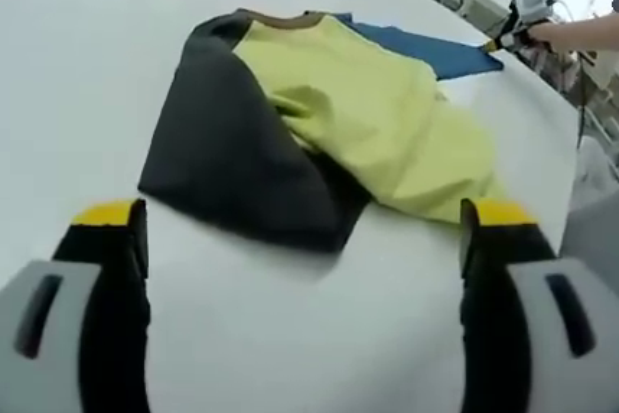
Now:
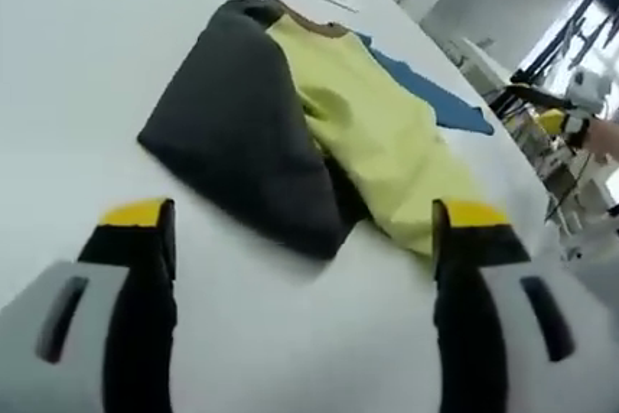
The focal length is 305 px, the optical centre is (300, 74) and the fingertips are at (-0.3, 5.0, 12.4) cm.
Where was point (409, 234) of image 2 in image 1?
[419, 205]
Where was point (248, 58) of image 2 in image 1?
[219, 81]
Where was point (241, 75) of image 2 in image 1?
[215, 101]
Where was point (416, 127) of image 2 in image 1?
[412, 92]
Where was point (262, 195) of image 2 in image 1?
[256, 208]
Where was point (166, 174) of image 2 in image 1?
[167, 210]
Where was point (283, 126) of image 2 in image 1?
[263, 138]
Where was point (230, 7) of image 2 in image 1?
[199, 33]
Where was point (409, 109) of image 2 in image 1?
[402, 75]
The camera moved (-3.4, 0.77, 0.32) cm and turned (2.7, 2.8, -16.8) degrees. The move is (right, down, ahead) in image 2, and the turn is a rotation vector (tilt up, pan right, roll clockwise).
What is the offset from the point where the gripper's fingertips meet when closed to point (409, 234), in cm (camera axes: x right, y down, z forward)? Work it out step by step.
Match in image 1: (419, 205)
Lens distortion: too large to triangulate
Depth ≈ 18.7 cm
Right of the camera ≈ 7.8 cm
Down from the camera ≈ 11.5 cm
Offset = (right, down, depth) − fingertips = (7.8, 11.5, 18.7) − (-0.3, 5.0, 12.4) = (8.1, 6.5, 6.3) cm
Would closing now pinch that exact spot? no
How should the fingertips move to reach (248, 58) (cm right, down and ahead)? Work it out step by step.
Match in image 1: (219, 81)
Lens distortion: small
Corrected for the turn = (219, 81) rotated by (-2.7, -2.8, 16.8) degrees = (202, 69)
Disparity in x = 202 − 248 = -46 px
Pixels from centre = 202 − 300 = -98 px
Depth = (focal length × move right − pixels from centre × move ahead) ÷ disparity = (305 × (-3.4) − (-98) × 0.32) ÷ (-46) = (-1037 − (-31.36)) ÷ (-46) = -1005.64 ÷ (-46) = 21.9 cm
Right of the camera = (x − centre x) × depth ÷ focal length = (248 − 300) × 21.9 ÷ 305 = -3.7 cm
Down from the camera = (y − centre y) × depth ÷ focal length = (58 − 74) × 21.9 ÷ 305 = -1.1 cm
Offset = (right, down, depth) − fingertips = (-3.7, -1.1, 21.9) − (-0.3, 5.0, 12.4) = (-3.4, -6.1, 9.5) cm
Would closing now pinch that exact spot? no
